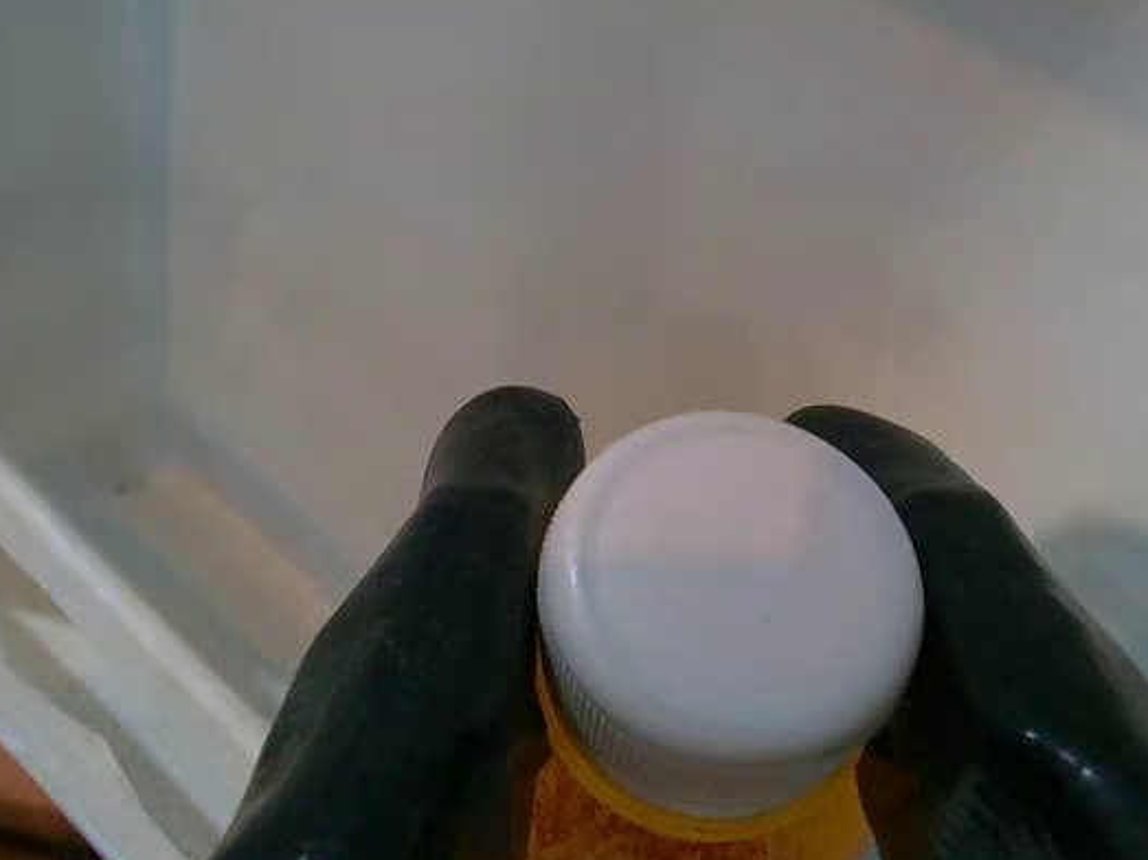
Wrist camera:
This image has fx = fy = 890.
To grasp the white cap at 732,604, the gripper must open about 0.028 metres.
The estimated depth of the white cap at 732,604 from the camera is 0.063 metres.
